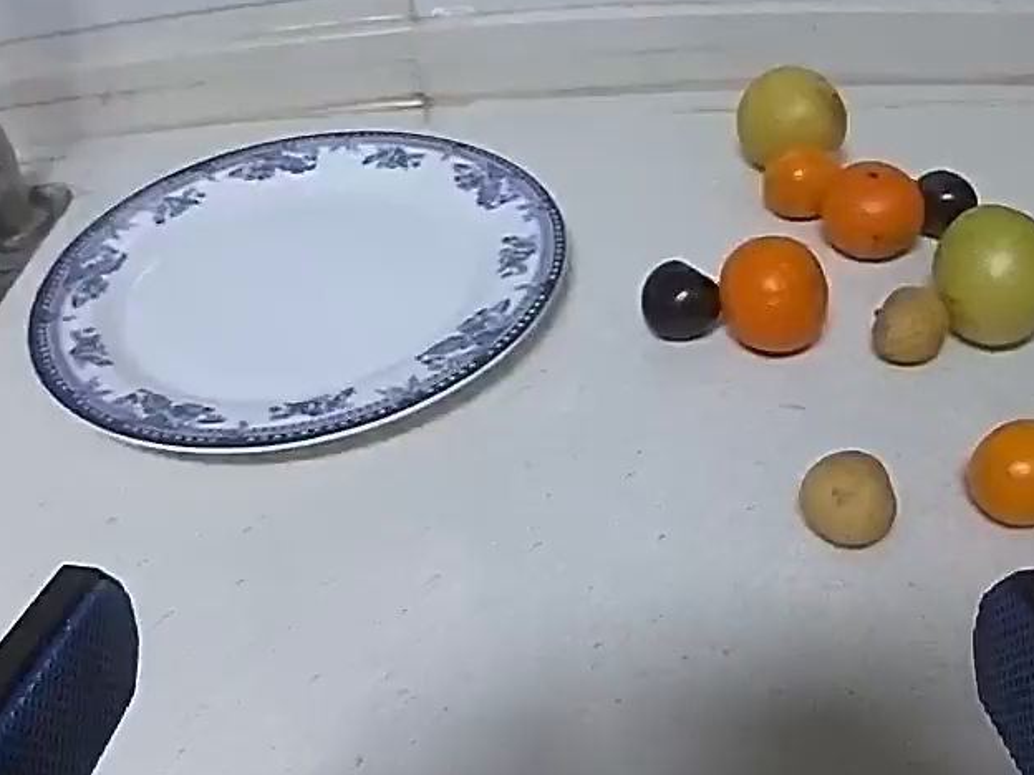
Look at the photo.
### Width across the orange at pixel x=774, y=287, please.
3.6 cm

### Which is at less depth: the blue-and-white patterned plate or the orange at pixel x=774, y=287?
the orange

